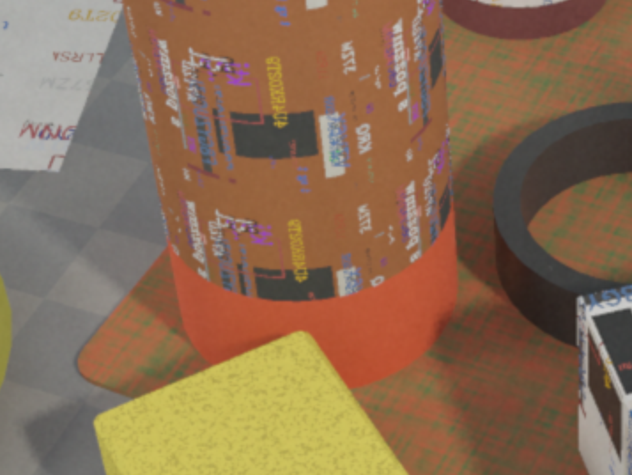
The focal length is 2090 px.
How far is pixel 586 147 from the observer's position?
681 millimetres

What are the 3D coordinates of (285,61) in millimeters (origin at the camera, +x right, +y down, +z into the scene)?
(-8, -46, 545)

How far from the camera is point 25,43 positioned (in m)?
0.773

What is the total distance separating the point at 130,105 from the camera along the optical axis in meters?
0.743

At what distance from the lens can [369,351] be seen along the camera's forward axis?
0.626 m

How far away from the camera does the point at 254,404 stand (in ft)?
1.911

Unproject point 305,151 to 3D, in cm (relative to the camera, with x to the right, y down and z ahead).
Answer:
(-0.3, -2.3, 56.6)

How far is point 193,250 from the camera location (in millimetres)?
612

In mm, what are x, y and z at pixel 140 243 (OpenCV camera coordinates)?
(-57, 2, 691)

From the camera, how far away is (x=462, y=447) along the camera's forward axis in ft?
2.013

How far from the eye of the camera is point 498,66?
0.738 m

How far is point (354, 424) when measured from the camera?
574 millimetres
